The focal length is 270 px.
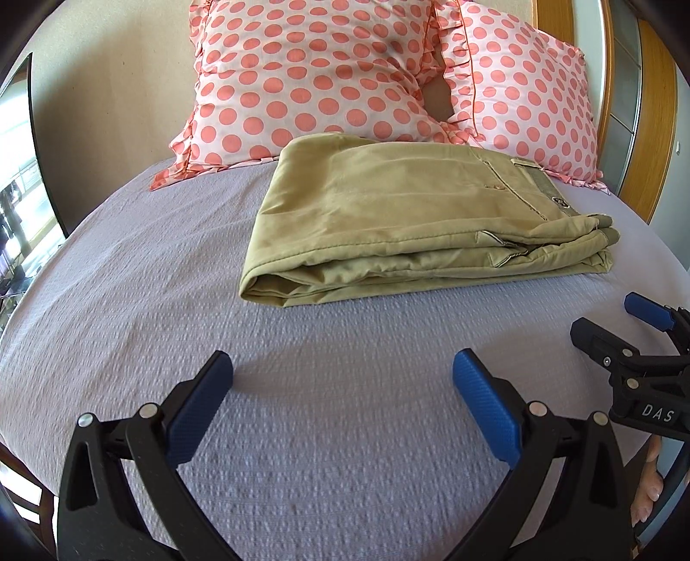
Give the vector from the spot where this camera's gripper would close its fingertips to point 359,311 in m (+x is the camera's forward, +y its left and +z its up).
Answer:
(0.008, -0.008, 0.019)

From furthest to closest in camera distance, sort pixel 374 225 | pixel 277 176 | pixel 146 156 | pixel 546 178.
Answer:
pixel 146 156 → pixel 546 178 → pixel 277 176 → pixel 374 225

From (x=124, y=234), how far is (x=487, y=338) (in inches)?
13.21

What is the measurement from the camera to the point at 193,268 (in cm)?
16.2

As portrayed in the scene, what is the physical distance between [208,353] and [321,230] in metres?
0.09

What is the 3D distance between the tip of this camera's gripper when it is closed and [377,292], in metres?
0.04

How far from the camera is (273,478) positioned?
77 millimetres

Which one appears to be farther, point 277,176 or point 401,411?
point 277,176

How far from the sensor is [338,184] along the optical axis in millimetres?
218

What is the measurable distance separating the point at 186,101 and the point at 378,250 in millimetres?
587

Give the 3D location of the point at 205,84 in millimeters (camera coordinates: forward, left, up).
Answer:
(285, 219, 310)

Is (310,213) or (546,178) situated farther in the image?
(546,178)

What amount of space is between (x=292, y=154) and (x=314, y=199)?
7.3cm

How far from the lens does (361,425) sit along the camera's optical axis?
9.5 cm

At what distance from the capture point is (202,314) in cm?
13.3

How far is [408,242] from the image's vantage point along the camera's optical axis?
4.86 inches

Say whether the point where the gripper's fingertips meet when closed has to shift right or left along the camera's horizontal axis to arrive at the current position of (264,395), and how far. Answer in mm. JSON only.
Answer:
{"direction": "left", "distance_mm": 35}

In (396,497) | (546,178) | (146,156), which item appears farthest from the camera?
(146,156)

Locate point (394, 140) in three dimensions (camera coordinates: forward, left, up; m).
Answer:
(0.348, -0.074, 0.211)

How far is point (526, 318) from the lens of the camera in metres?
0.13

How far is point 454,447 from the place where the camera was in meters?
0.09

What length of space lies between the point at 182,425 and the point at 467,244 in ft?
0.47

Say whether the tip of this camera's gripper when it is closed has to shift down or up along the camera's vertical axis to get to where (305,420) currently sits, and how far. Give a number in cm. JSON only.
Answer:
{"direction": "down", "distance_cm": 2.1}

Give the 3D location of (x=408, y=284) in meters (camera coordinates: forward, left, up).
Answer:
(0.145, -0.036, -0.001)

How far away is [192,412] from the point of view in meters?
0.07

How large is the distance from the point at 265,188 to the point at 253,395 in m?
0.22
